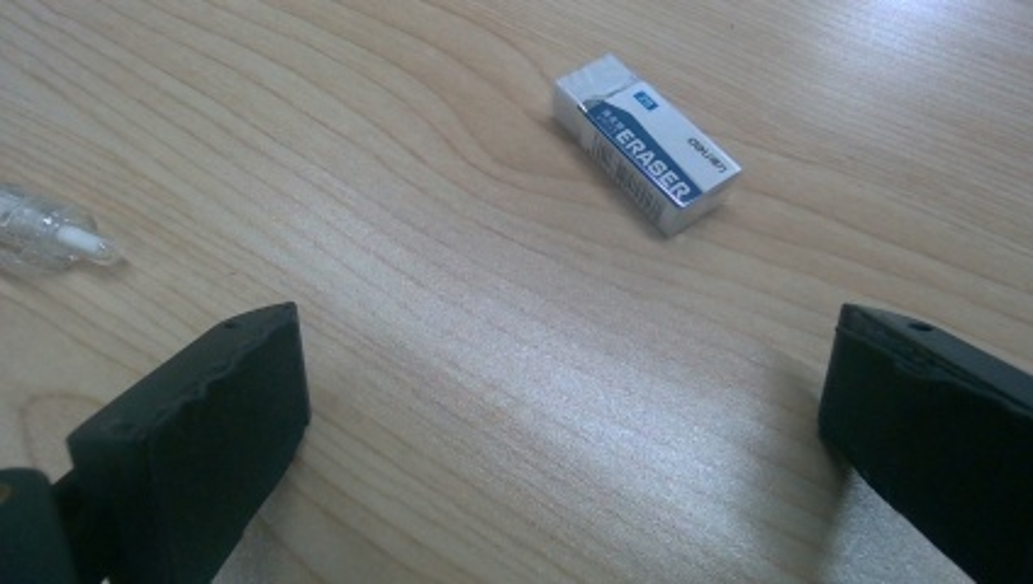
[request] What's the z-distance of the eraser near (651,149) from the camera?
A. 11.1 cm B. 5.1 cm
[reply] A. 11.1 cm
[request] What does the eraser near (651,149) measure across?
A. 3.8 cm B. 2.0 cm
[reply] B. 2.0 cm
